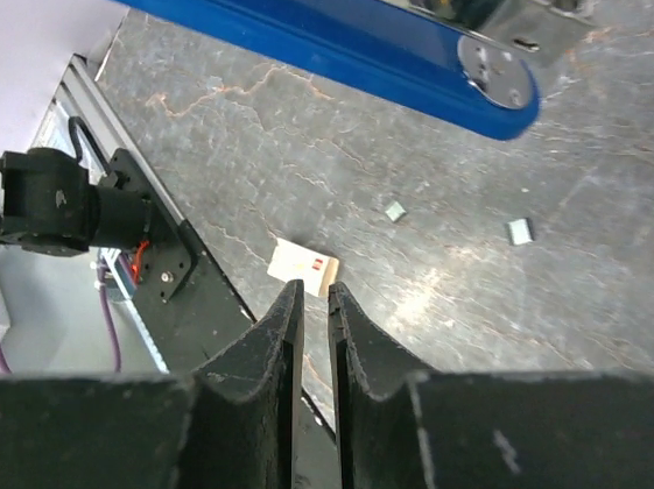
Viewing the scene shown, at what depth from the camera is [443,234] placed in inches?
12.11

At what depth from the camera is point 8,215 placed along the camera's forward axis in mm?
354

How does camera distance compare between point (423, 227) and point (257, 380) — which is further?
point (423, 227)

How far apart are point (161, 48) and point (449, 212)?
39.4 cm

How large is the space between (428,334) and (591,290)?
4.00 inches

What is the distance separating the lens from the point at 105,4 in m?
0.60

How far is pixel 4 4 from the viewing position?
54.4 cm

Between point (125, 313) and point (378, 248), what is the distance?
12.72 inches

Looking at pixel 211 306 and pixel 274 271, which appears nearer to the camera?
pixel 274 271

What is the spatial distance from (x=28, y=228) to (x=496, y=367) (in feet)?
1.20

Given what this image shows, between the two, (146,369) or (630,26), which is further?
(146,369)

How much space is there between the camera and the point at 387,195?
33.3cm

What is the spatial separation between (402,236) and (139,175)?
1.061 feet

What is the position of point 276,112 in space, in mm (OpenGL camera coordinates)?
(-44, 117, -402)

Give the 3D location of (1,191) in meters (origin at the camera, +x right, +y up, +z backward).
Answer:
(-0.254, 0.041, -0.350)

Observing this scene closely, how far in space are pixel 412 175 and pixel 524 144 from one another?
75 mm

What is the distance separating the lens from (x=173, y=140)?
1.587 ft

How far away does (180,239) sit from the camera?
0.45 m

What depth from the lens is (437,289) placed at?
12.08 inches

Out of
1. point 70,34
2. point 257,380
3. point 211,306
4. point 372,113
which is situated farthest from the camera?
point 70,34

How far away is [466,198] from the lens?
0.985 ft

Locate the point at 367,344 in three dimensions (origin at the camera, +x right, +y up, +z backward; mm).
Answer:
(8, -20, -94)

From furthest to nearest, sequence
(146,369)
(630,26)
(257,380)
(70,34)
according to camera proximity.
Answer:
(70,34) → (146,369) → (630,26) → (257,380)
